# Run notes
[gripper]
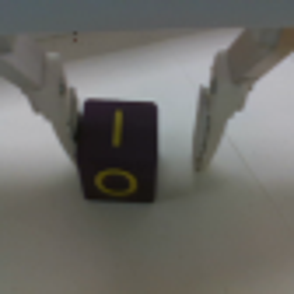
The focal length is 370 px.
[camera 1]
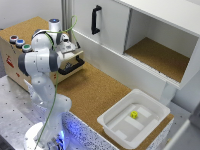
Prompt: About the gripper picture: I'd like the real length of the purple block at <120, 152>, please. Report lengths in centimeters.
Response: 4.4

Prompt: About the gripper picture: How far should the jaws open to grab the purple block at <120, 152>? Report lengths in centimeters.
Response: 3.0

